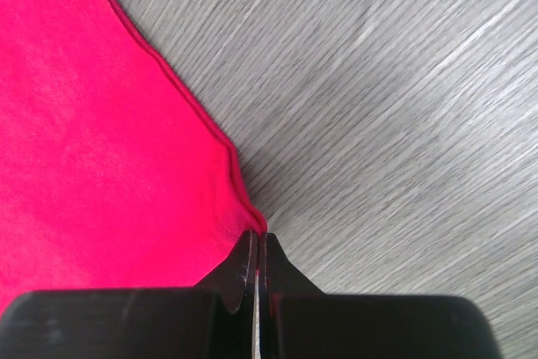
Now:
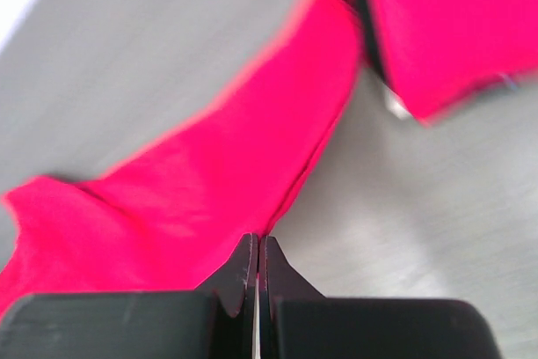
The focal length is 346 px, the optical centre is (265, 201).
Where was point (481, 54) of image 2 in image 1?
out of view
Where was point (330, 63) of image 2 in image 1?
out of view
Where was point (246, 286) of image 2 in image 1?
on the gripper
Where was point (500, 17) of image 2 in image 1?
out of view
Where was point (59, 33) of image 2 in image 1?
out of view
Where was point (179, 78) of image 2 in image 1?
out of view
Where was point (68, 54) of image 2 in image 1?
out of view
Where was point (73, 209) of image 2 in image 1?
out of view
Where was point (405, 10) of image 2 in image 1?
out of view
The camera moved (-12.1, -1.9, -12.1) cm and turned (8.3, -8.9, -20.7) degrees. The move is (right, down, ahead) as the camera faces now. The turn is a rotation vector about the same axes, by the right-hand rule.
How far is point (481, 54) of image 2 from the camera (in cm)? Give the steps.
Same point in image 1: out of view, so can't triangulate
Estimated depth ≈ 18.0 cm
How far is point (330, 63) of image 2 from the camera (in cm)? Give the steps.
Same point in image 1: out of view, so can't triangulate
Estimated depth ≈ 29.1 cm
